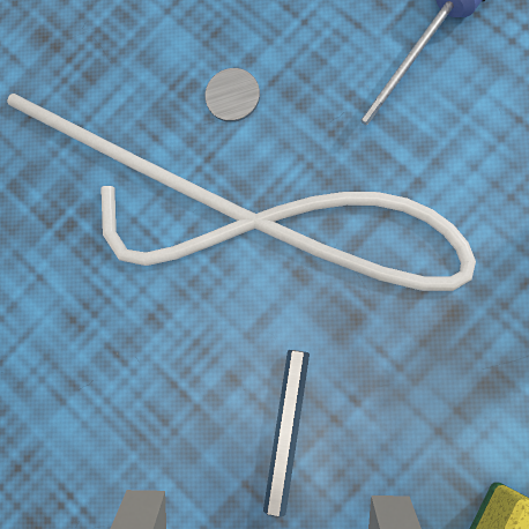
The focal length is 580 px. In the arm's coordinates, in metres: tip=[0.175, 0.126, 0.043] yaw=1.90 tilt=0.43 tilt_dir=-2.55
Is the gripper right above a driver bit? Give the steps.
Driver bit: pixel (285, 433)
Where the gripper would land: (301, 461)
Error right in the image ≈ -0.006 m
Error up in the image ≈ 0.011 m
Image right, in the arm's axes = (cos(yaw), sin(yaw)) = (cos(1.90), sin(1.90)) = (-0.323, 0.946)
Image up, in the arm's axes = (-sin(yaw), cos(yaw)) = (-0.946, -0.323)
Move = error right × image right + error up × image up = -0.006 × (-0.323, 0.946) + 0.011 × (-0.946, -0.323) = (-0.008, -0.009) m
New position = tip + move = (0.175, 0.126) + (-0.008, -0.009) = (0.167, 0.117) m
Distance to move = √((-0.008)² + (-0.009)²) = 0.012 m
Lined up (within 0.02 m)? 0.012 < 0.02, so yes
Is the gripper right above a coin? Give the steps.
Coin: pixel (232, 95)
Where the gripper would land: (301, 461)
Error right in the image ≈ -0.032 m
Error up in the image ≈ 0.150 m
Image right, in the arm's axes = (cos(yaw), sin(yaw)) = (cos(1.90), sin(1.90)) = (-0.323, 0.946)
Image up, in the arm's axes = (-sin(yaw), cos(yaw)) = (-0.946, -0.323)
Move = error right × image right + error up × image up = -0.032 × (-0.323, 0.946) + 0.150 × (-0.946, -0.323) = (-0.132, -0.079) m
New position = tip + move = (0.175, 0.126) + (-0.132, -0.079) = (0.043, 0.047) m
Distance to move = √((-0.132)² + (-0.079)²) = 0.154 m
Lined up (within 0.02 m)? 0.154 ≥ 0.02, so no
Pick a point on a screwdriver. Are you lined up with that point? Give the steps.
Screwdriver: pixel (446, 8)
Where the gripper would land: (301, 461)
Error right in the image ≈ 0.054 m
Error up in the image ≈ 0.178 m
Image right, in the arm's axes = (cos(yaw), sin(yaw)) = (cos(1.90), sin(1.90)) = (-0.323, 0.946)
Image up, in the arm's axes = (-sin(yaw), cos(yaw)) = (-0.946, -0.323)
Move = error right × image right + error up × image up = 0.054 × (-0.323, 0.946) + 0.178 × (-0.946, -0.323) = (-0.186, -0.006) m
New position = tip + move = (0.175, 0.126) + (-0.186, -0.006) = (-0.011, 0.120) m
Distance to move = √((-0.186)² + (-0.006)²) = 0.186 m
Lined up (within 0.02 m)? 0.186 ≥ 0.02, so no
